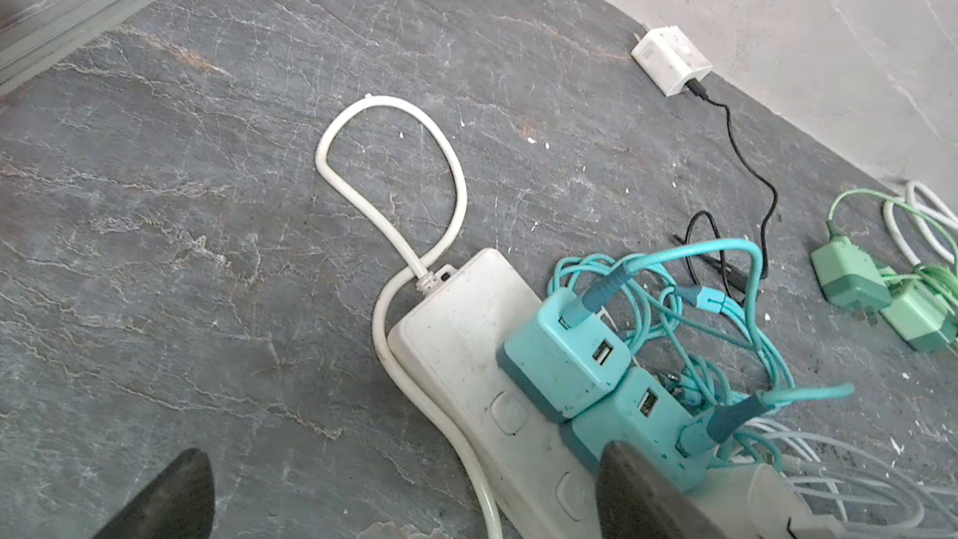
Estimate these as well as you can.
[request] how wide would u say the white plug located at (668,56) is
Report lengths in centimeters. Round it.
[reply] 6
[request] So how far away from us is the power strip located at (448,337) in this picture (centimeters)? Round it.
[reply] 23
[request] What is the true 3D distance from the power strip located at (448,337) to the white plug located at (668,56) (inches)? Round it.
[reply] 15
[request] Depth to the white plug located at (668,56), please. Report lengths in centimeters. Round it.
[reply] 46
